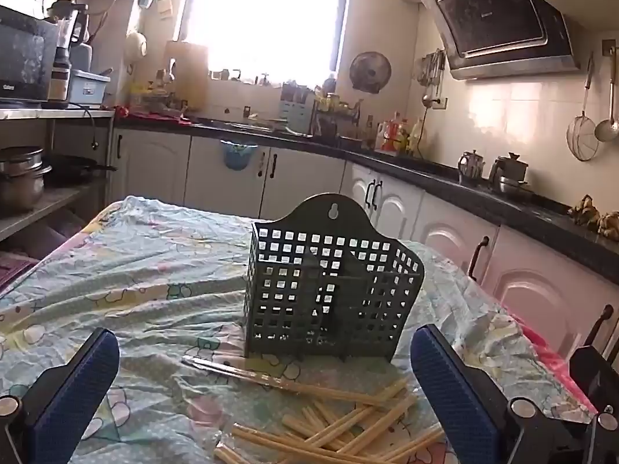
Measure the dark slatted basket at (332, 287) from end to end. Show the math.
Real size ≈ 17.5 cm
Edge pixels: (332, 354), (337, 194)
Size in the image = √((337 - 332)² + (354 - 194)²) = 160 px
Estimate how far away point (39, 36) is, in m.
0.800
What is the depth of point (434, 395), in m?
0.089
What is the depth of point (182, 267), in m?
0.522
